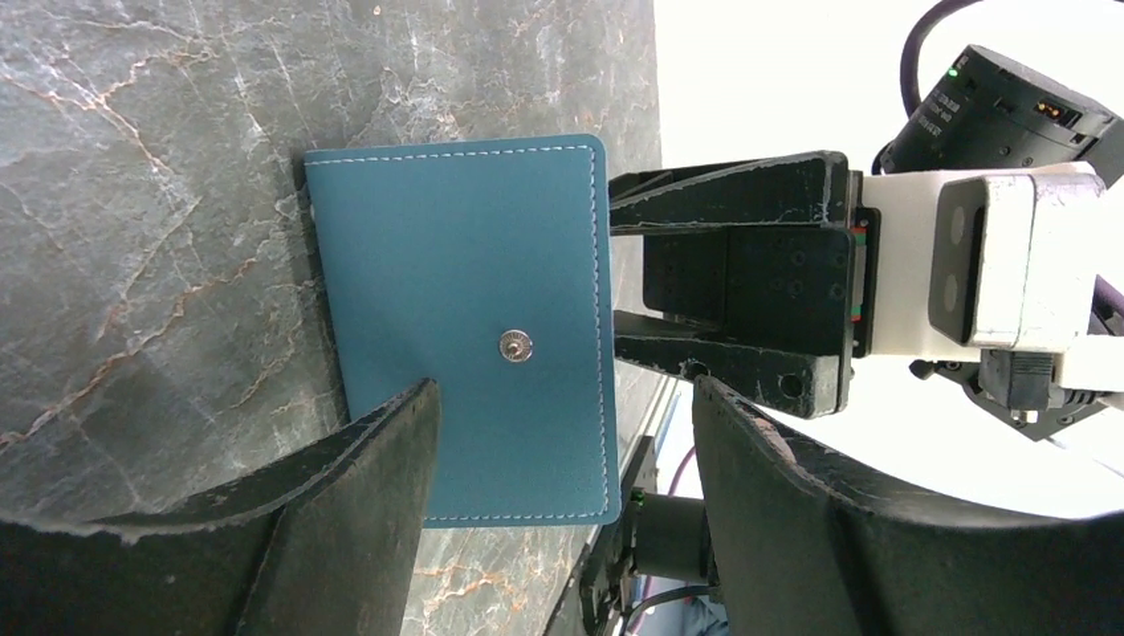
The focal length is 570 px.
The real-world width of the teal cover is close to 7.4 centimeters.
